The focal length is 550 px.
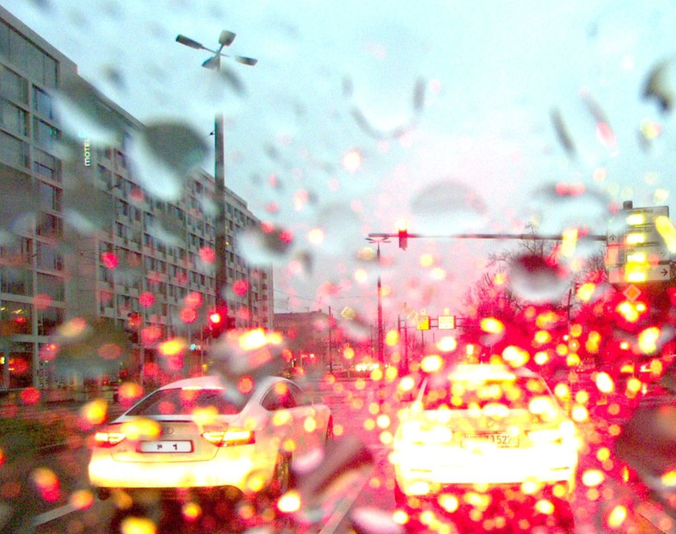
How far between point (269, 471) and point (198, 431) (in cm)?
79

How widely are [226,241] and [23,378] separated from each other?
6100 cm

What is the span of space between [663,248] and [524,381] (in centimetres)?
1284

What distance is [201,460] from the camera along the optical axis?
534 centimetres

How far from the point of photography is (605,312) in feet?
50.0

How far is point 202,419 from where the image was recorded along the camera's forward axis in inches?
216

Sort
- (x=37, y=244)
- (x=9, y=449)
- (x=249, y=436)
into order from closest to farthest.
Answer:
(x=249, y=436)
(x=9, y=449)
(x=37, y=244)

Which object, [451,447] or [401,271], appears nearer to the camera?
[451,447]

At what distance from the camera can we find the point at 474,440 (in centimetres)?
460

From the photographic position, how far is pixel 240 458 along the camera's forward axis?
5350 millimetres

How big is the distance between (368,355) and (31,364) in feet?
113

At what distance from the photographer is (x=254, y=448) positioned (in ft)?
17.8

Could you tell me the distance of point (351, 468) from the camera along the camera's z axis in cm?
470

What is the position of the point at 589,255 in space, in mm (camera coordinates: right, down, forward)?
(7593, -411, 15594)

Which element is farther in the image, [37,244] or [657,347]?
[657,347]

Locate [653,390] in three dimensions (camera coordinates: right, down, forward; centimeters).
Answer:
(1447, 543, 2235)

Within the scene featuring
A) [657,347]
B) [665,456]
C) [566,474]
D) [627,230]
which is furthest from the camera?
[657,347]

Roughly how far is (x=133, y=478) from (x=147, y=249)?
2949 inches

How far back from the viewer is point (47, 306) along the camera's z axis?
61529mm

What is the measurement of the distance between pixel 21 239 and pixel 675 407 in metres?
61.1

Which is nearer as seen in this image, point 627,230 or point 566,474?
point 566,474

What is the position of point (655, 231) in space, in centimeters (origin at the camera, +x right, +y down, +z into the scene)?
(931, -111, 1493)

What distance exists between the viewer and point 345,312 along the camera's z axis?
49.7m
